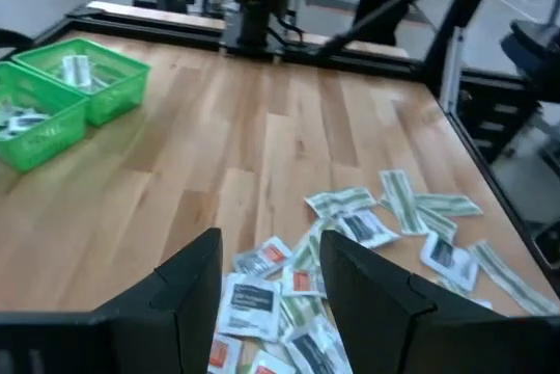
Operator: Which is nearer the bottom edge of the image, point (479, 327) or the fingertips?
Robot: point (479, 327)
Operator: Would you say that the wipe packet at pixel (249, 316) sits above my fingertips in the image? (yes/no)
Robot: no
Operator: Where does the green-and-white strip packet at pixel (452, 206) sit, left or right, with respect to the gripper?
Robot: right
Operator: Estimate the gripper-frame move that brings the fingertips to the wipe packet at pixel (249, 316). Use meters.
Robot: 0.008 metres to the left; 0.144 metres down; 0.135 metres forward
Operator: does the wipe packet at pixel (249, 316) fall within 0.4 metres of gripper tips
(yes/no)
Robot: yes
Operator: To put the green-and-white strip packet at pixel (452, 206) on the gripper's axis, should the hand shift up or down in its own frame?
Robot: down
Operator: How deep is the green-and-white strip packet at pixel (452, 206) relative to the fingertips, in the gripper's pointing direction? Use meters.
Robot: 0.291 metres
